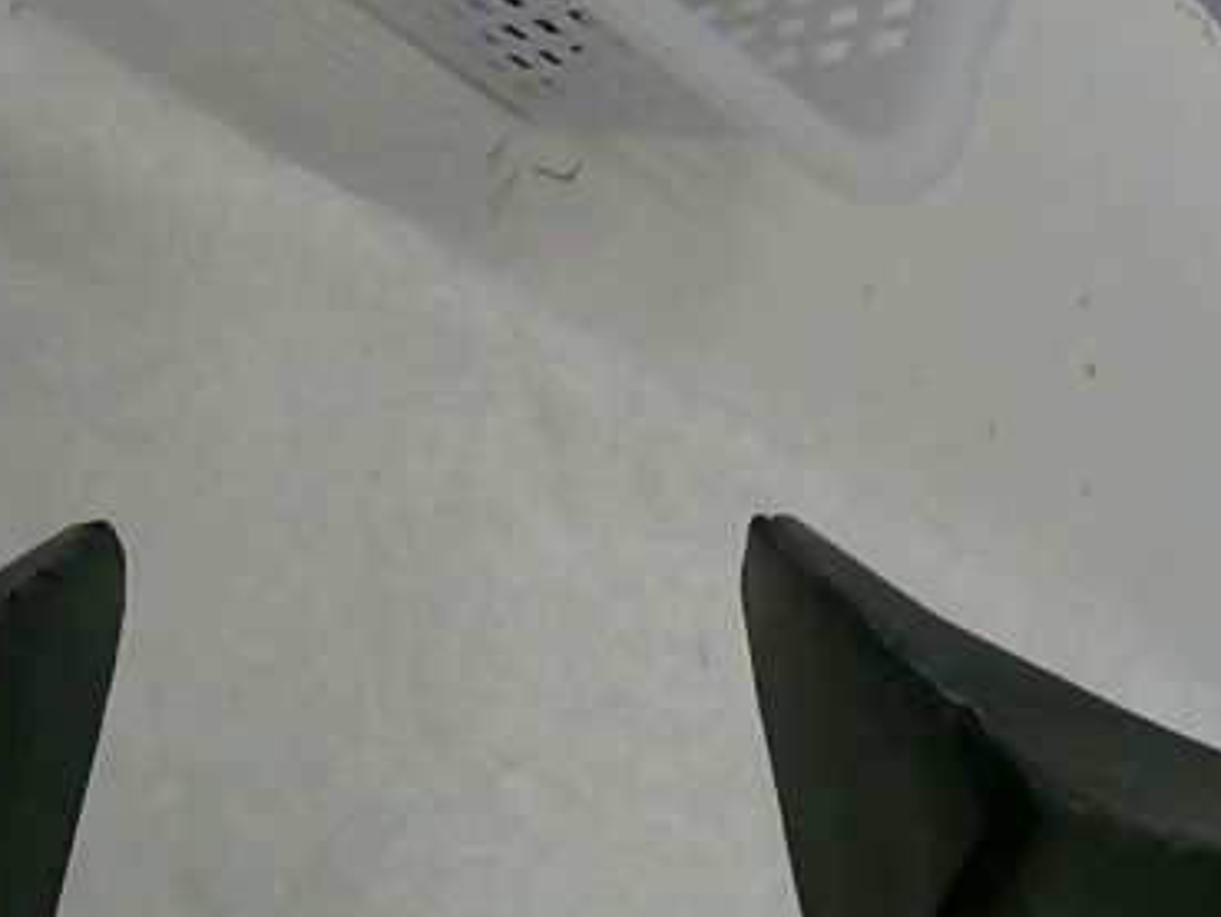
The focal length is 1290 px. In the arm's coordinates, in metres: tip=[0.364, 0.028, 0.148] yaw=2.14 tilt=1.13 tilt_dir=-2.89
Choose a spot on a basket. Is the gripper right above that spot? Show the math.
Basket: at (885, 81)
Spot straight below the gripper: (79, 547)
Error right in the image ≈ 0.143 m
Error up in the image ≈ 0.103 m
Image right, in the arm's axes = (cos(yaw), sin(yaw)) = (cos(2.14), sin(2.14)) = (-0.539, 0.842)
Image up, in the arm's axes = (-sin(yaw), cos(yaw)) = (-0.842, -0.539)
Move = error right · image right + error up · image up = 0.143 · (-0.539, 0.842) + 0.103 · (-0.842, -0.539) = (-0.164, 0.065) m
New position = tip + move = (0.364, 0.028) + (-0.164, 0.065) = (0.200, 0.093) m
Length of the move = √((-0.164)² + 0.065²) = 0.176 m
Lined up (within 0.02 m)? 0.176 ≥ 0.02, so no
